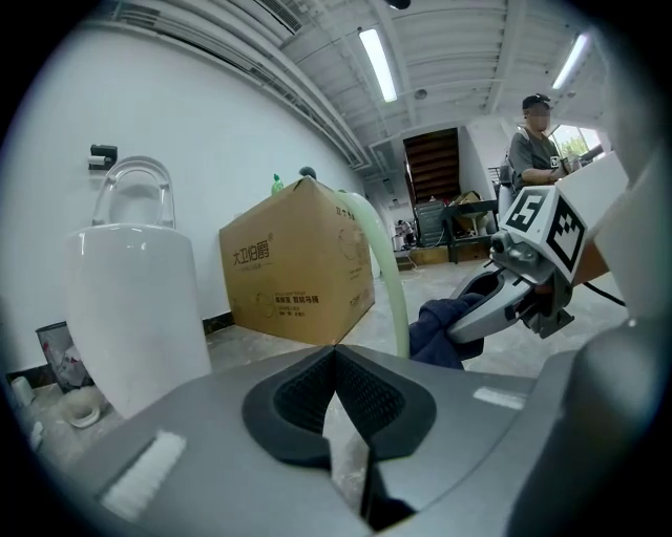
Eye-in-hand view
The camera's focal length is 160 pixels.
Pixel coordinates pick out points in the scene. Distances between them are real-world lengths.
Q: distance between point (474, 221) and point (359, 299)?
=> 264.3 centimeters.
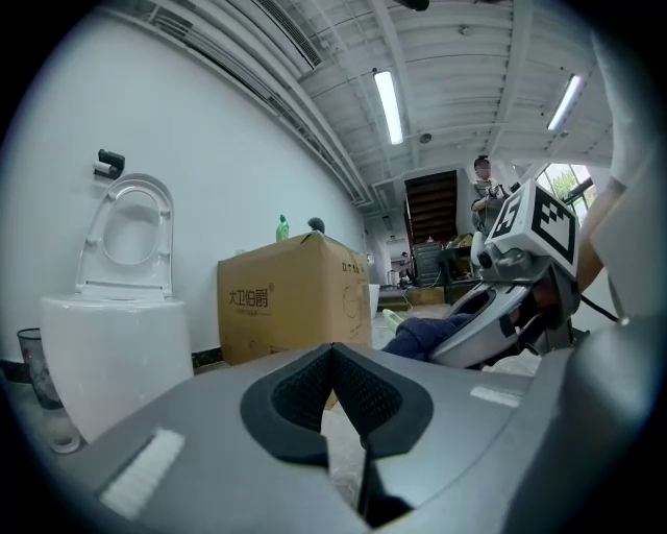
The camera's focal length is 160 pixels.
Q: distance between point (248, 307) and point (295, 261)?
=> 34.9 centimeters.
